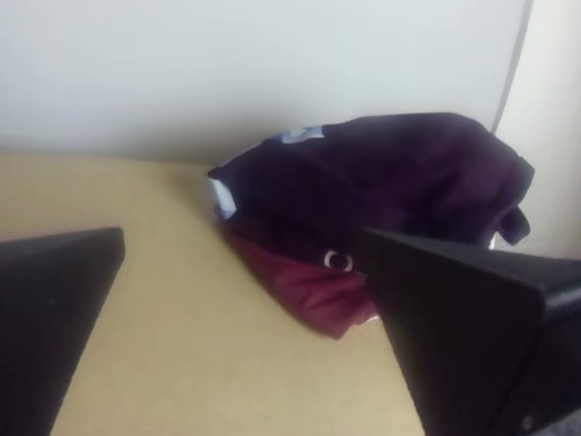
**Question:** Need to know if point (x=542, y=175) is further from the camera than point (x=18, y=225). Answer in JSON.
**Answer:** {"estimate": true}

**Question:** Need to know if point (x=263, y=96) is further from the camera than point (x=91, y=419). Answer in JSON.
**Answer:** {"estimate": true}

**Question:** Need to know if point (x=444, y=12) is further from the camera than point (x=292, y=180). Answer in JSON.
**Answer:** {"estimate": true}

